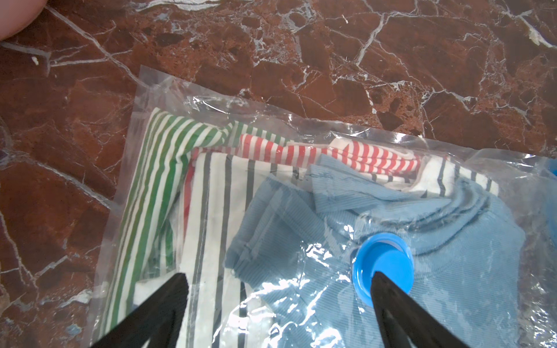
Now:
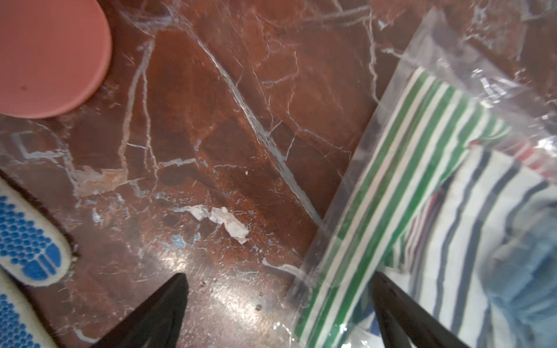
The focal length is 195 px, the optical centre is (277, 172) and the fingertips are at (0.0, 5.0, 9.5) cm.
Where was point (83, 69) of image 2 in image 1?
out of view
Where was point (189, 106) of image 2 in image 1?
[47, 217]
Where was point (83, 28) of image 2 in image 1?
out of view
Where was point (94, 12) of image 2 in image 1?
out of view
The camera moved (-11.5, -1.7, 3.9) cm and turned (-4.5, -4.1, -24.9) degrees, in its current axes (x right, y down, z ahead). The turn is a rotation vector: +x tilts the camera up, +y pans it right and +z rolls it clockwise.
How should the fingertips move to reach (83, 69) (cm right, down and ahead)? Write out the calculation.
Match in image 1: out of view, so can't triangulate
Depth by eye ≈ 12.6 cm
Right of the camera ≈ -12.6 cm
Down from the camera ≈ -6.3 cm
Offset = (right, down, depth) − fingertips = (-12.6, -6.3, 12.6) − (0.0, 5.0, 9.5) = (-12.6, -11.3, 3.1) cm
Would the fingertips close on that exact spot? no
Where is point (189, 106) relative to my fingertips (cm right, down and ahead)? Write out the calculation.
Match in image 1: (47, 217)
Lens distortion: small
With the camera's turn undone = (47, 217) rotated by (4.5, 4.1, 24.9) degrees = (82, 108)
Disparity in x = 82 − 189 = -107 px
Pixels from centre = 82 − 277 = -195 px
Depth = (focal length × move right − pixels from centre × move ahead) ÷ disparity = (195 × (-11.5) − (-195) × 3.9) ÷ (-107) = (-2242.5 − (-760.5)) ÷ (-107) = -1482 ÷ (-107) = 13.9 cm
Right of the camera ≈ -6.2 cm
Down from the camera ≈ -4.3 cm
Offset = (right, down, depth) − fingertips = (-6.2, -4.3, 13.9) − (0.0, 5.0, 9.5) = (-6.2, -9.3, 4.4) cm
Would the fingertips close on that exact spot? no
